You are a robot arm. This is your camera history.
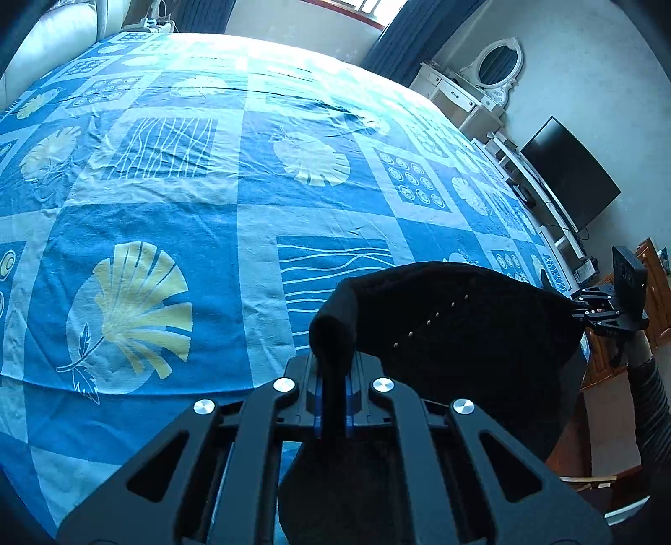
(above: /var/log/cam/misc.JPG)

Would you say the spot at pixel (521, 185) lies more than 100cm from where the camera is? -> Yes
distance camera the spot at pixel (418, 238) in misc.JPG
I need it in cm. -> 36.0cm or so.
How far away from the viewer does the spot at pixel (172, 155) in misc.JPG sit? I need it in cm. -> Estimated at 25.3cm.
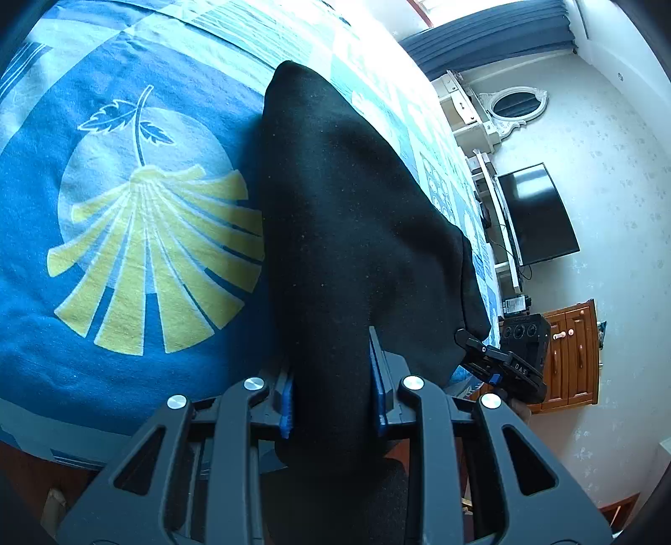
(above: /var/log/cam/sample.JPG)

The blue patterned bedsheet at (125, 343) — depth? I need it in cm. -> It's 7.7cm away.
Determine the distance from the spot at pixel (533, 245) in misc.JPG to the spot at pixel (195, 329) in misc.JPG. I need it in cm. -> They're about 93.9cm apart.
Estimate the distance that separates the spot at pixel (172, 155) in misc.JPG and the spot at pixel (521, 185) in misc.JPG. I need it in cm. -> Roughly 230.4cm.
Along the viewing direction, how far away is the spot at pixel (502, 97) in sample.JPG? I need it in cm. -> About 207.2cm.
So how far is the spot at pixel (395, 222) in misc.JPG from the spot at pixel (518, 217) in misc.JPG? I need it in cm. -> It comes to 69.5cm.
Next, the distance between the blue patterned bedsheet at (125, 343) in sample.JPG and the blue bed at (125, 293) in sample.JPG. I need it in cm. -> Looks like 2.1cm.
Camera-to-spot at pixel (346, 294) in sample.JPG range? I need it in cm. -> It's 10.5cm away.
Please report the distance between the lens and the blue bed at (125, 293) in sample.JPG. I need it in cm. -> I'd say 8.2cm.
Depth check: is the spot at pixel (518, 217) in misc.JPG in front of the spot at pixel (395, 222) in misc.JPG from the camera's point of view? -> No
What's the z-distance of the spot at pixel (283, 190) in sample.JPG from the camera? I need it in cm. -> 11.0cm from the camera.
